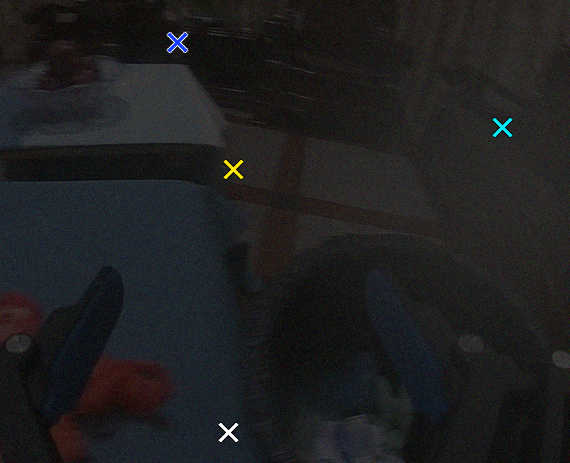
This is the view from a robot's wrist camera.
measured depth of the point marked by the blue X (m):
2.1
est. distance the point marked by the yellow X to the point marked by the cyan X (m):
1.4
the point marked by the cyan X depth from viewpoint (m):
1.6
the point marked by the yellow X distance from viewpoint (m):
1.5
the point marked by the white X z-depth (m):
0.2
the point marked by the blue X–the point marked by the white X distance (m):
2.4
